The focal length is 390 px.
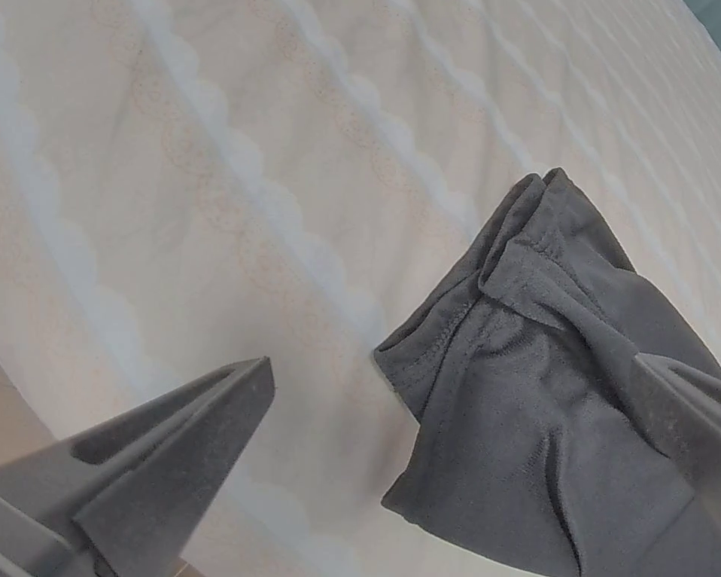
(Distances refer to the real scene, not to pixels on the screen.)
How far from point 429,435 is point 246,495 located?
0.07 meters

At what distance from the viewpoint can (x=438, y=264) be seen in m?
0.19

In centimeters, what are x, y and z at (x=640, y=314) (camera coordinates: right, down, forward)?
(16.9, 2.5, 20.6)

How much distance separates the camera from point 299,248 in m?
0.17

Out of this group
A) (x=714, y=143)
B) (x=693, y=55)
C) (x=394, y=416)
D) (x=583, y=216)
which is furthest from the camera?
(x=693, y=55)

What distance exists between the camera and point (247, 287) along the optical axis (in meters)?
0.15

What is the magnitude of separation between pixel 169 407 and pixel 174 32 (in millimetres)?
167

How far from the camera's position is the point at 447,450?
15.3 centimetres

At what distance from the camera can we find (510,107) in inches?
9.19

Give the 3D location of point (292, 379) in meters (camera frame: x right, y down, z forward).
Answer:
(-0.026, 0.035, 0.156)

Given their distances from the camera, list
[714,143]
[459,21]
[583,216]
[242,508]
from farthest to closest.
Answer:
[714,143], [459,21], [583,216], [242,508]

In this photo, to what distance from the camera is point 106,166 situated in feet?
0.46

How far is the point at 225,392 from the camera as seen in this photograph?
9.2cm

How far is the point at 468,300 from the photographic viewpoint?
17.3cm

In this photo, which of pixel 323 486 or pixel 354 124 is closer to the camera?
pixel 323 486

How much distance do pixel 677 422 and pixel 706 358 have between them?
8.75 inches

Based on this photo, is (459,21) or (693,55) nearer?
(459,21)

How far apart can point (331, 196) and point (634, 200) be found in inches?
10.30

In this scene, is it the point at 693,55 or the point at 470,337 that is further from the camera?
the point at 693,55

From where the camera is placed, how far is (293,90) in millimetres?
176

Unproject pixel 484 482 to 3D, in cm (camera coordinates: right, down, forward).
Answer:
(4.8, 8.4, 16.0)

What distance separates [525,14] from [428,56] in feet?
0.51

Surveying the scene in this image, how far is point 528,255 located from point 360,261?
0.258ft
